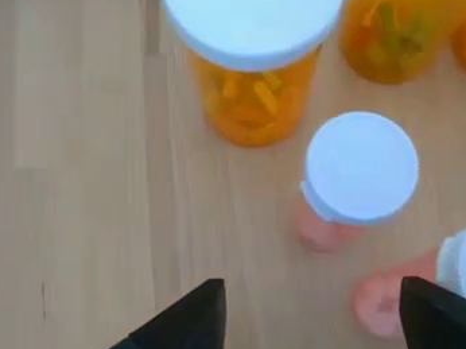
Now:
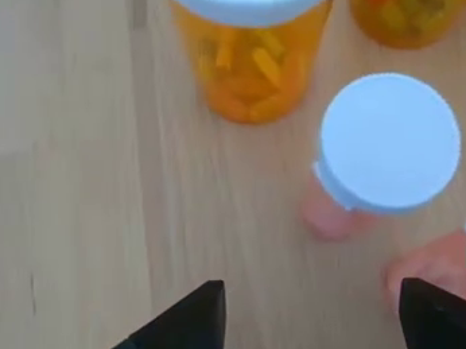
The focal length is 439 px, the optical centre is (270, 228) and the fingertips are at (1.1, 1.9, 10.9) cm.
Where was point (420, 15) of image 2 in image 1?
[401, 56]
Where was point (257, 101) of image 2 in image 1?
[257, 127]
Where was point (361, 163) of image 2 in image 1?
[338, 184]
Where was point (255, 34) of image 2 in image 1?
[256, 75]
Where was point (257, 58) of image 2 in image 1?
[258, 90]
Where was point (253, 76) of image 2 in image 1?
[254, 105]
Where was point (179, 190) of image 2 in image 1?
[188, 204]
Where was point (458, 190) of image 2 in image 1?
[425, 214]
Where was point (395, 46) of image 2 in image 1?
[379, 81]
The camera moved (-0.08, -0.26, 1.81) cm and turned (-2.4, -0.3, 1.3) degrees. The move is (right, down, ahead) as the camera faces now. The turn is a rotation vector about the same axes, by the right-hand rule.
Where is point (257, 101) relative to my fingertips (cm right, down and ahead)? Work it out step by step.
Match in image 1: (257, 127)
Lens distortion: small
Without the rotation = (257, 127) rotated by (2.4, 0.3, -1.3) degrees = (257, 108)
Disparity in y = 108 - 101 = 7 px, too small to triangulate
Estimated depth ≈ 13.1 cm
Right of the camera = (x - centre x) × depth / focal length = (257 - 270) × 13.1 / 439 = -0.4 cm
Down from the camera = (y - centre y) × depth / focal length = (101 - 228) × 13.1 / 439 = -3.8 cm
Offset = (right, down, depth) - fingertips = (-0.4, -3.8, 13.1) - (1.1, 1.9, 10.9) = (-1.5, -5.7, 2.2) cm
Between the fingers? no
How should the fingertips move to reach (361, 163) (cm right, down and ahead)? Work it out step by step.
Match in image 1: (338, 184)
Lens distortion: small
Without the rotation = (338, 184) rotated by (2.4, 0.3, -1.3) degrees = (339, 164)
Disparity in x = 339 - 361 = -22 px
Pixels from centre = 339 - 270 = 69 px
Depth = (focal length × move right - pixels from centre × move ahead) / disparity = (439 × (-0.08) - 69 × 1.81) / (-22) = (-35.12 - 124.89) / (-22) = -160.01 / (-22) = 7.3 cm
Right of the camera = (x - centre x) × depth / focal length = (361 - 270) × 7.3 / 439 = 1.5 cm
Down from the camera = (y - centre y) × depth / focal length = (163 - 228) × 7.3 / 439 = -1.1 cm
Offset = (right, down, depth) - fingertips = (1.5, -1.1, 7.3) - (1.1, 1.9, 10.9) = (0.4, -3.0, -3.6) cm
Between the fingers? no
